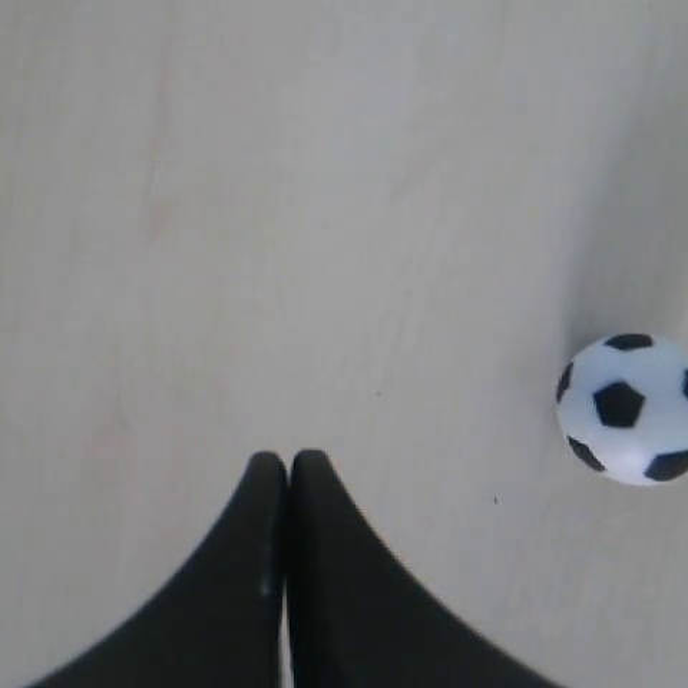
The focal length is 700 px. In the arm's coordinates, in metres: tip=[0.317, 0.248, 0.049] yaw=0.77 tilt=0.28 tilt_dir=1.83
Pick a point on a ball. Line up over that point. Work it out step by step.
Ball: at (637, 409)
Going straight down, the gripper lands at: (258, 417)
Error right in the picture ~ 0.079 m
Error up in the picture ~ 0.008 m
Picture right, in the arm's axes = (cos(yaw), sin(yaw)) = (cos(0.77), sin(0.77)) = (0.718, 0.696)
Picture up, in the arm's axes = (-sin(yaw), cos(yaw)) = (-0.696, 0.718)
Move = error right * picture right + error up * picture up = 0.079 * (0.718, 0.696) + 0.008 * (-0.696, 0.718) = (0.051, 0.061) m
New position = tip + move = (0.317, 0.248) + (0.051, 0.061) = (0.368, 0.309) m
Distance to move = sqrt(0.051**2 + 0.061**2) = 0.080 m
Lined up before the move (within 0.02 m)? 0.080 >= 0.02, so no
